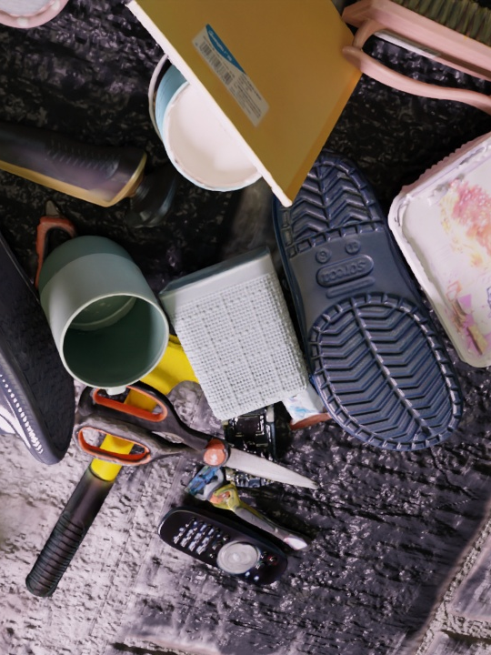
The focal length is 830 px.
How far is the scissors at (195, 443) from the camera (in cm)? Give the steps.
Edges: (83, 452), (311, 480)
True size across the line of sight ≈ 19.8 cm
Apparent size = √((311 − 83)² + (480 − 452)²) = 230 px
Depth = focal length × true size / apparent size = 830 × 19.8 / 230 = 71.5 cm
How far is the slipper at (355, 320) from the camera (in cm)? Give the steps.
Edges: (317, 158), (443, 441)
True size across the line of sight ≈ 25.0 cm
Apparent size = √((443 − 317)² + (441 − 158)²) = 310 px
Depth = focal length × true size / apparent size = 830 × 25.0 / 310 = 66.9 cm
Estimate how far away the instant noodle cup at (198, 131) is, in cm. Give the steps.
Edges: (155, 66), (249, 185)
True size across the line of sight ≈ 10.7 cm
Apparent size = √((249 − 155)² + (185 − 66)²) = 152 px
Depth = focal length × true size / apparent size = 830 × 10.7 / 152 = 58.4 cm
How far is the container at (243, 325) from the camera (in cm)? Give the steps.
Edges: (211, 266), (264, 408)
True size across the line of sight ≈ 12.0 cm
Apparent size = √((264 − 211)² + (408 − 266)²) = 152 px
Depth = focal length × true size / apparent size = 830 × 12.0 / 152 = 65.5 cm
